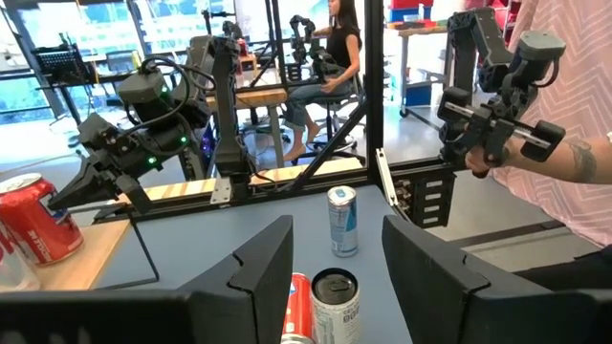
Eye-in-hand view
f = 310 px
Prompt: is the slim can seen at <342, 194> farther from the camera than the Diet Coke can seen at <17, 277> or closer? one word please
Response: farther

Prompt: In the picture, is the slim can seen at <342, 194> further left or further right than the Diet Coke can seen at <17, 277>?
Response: right

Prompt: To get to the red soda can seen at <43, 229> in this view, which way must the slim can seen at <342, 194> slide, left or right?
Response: left

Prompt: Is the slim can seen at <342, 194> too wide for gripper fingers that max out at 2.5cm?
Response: yes

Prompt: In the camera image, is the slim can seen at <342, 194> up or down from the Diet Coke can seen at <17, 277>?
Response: up

